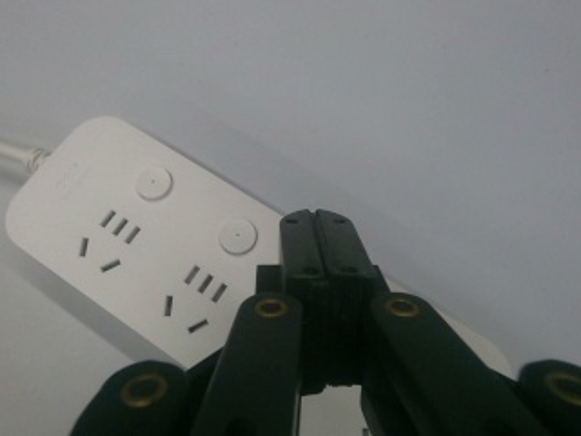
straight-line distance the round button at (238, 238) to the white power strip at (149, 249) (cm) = 3
